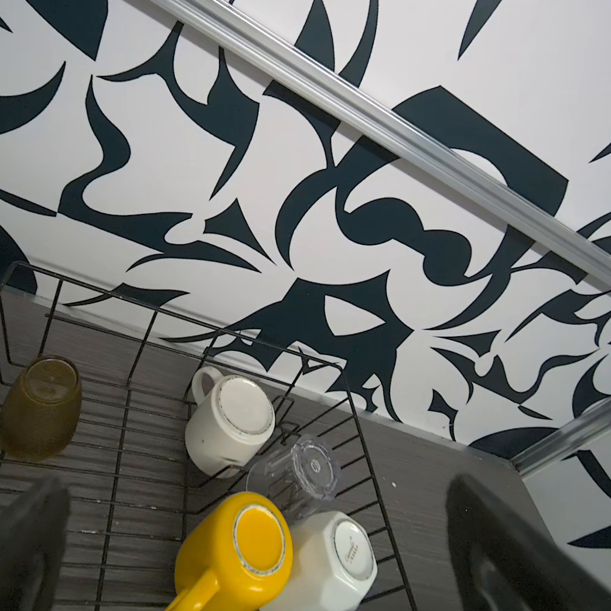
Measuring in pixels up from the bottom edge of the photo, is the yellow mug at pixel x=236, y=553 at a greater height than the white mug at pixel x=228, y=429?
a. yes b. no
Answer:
b. no
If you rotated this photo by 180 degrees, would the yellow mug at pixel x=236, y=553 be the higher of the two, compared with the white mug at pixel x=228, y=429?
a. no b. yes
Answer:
b. yes
